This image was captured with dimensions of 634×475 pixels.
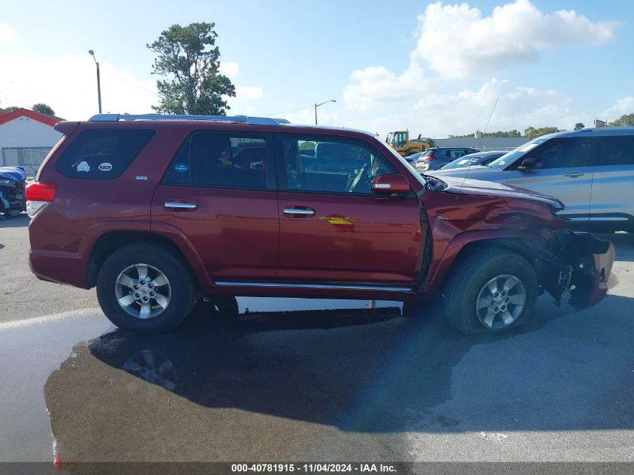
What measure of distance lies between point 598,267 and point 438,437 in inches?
108

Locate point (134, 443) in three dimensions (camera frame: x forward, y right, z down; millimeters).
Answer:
(3153, -1115, 1255)

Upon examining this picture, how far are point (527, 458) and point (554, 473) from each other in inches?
6.6

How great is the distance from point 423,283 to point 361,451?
1.92 metres

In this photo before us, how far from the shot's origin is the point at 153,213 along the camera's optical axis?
450 centimetres

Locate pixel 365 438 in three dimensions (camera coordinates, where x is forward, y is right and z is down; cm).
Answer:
(317, 30, 123)

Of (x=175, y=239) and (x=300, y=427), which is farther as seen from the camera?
(x=175, y=239)

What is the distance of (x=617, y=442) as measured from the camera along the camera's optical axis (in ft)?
10.3

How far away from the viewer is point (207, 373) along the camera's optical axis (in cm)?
410

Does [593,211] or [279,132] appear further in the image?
[593,211]

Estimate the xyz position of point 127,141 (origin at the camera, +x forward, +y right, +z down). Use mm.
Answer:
(4658, -1708, -866)

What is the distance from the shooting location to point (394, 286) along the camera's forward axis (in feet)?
15.2

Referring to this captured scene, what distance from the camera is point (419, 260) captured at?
4.58 meters

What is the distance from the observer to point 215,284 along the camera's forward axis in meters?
4.70

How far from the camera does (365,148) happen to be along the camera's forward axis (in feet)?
15.4

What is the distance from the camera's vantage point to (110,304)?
15.6 ft

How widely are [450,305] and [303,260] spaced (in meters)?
1.39

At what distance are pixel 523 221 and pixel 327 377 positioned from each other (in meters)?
2.29

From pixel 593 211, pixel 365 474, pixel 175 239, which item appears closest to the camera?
pixel 365 474

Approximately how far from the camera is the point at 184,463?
9.71 ft

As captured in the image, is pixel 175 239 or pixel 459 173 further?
pixel 459 173

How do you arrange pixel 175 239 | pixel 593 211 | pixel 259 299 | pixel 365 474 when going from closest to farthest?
pixel 365 474, pixel 175 239, pixel 259 299, pixel 593 211

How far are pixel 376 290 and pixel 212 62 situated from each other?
48692 millimetres
